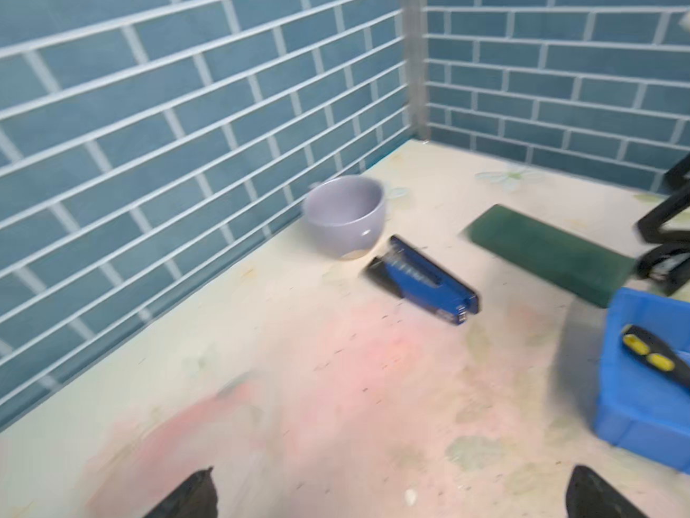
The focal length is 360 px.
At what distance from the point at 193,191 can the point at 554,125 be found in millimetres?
600

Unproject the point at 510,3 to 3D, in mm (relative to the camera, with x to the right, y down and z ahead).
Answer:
(267, -382, 551)

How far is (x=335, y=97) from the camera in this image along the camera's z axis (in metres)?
0.655

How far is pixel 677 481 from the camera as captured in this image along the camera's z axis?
248 mm

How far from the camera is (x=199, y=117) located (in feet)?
1.670

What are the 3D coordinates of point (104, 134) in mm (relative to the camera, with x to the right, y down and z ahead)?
(-268, -132, 448)

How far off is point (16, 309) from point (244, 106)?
350 millimetres

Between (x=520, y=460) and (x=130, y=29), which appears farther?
(x=130, y=29)

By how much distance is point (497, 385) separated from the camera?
0.339m

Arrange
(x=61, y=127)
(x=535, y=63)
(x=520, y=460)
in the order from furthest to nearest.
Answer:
(x=535, y=63) > (x=61, y=127) > (x=520, y=460)

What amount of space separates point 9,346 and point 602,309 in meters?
0.672

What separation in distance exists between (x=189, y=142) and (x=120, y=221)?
0.414ft

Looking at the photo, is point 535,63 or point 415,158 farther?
point 415,158

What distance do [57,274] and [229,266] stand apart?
210 mm

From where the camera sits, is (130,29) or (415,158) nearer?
(130,29)

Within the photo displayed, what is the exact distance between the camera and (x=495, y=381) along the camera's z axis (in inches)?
13.49

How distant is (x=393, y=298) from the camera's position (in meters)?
0.451

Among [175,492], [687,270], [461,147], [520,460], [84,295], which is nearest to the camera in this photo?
[175,492]

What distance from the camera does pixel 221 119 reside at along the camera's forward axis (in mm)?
530

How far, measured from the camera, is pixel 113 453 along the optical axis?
0.383 metres

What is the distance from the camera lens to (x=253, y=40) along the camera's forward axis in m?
0.520

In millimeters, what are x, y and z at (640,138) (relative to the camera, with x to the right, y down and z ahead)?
(466, -177, 509)

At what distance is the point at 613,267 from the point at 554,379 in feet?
0.525
